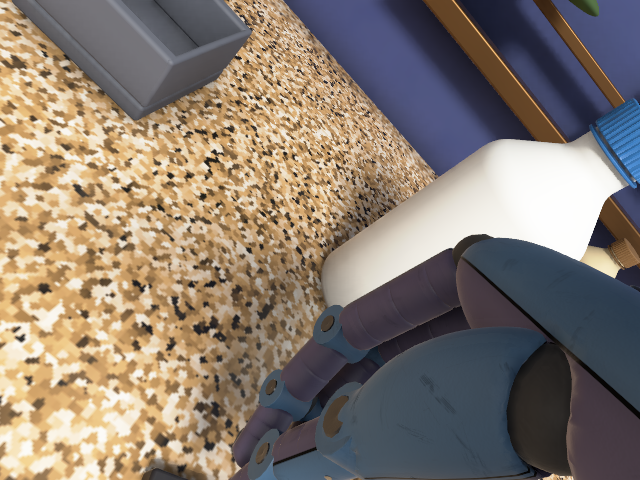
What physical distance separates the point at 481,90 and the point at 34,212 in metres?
0.50

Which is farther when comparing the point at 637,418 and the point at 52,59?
the point at 52,59

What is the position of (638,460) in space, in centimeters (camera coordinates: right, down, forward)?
(4.2, 2.9, 6.0)

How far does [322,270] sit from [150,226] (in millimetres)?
131

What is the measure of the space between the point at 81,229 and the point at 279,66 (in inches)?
11.94

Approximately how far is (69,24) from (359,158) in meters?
0.29

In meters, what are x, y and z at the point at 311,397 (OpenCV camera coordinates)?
(-0.003, 0.056, 0.164)

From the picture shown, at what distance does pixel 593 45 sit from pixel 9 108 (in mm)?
541

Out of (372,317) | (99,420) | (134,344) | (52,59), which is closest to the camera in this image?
(372,317)

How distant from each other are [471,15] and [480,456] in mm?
514

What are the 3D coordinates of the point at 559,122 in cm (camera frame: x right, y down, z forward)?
(28.5, -14.0, 54.4)

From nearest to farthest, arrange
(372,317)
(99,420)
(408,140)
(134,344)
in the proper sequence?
1. (372,317)
2. (99,420)
3. (134,344)
4. (408,140)

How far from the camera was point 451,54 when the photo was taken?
0.54 m

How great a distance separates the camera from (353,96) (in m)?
0.56

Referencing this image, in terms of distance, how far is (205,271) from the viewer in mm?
277

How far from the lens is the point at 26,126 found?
0.24 metres

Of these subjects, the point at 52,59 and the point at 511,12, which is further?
the point at 511,12

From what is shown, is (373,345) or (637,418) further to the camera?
(373,345)

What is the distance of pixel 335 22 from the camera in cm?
56.3

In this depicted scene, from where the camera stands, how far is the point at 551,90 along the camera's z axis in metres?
0.53

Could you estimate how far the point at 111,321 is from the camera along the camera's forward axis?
224 mm

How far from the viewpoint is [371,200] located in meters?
0.46

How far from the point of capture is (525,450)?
0.259ft
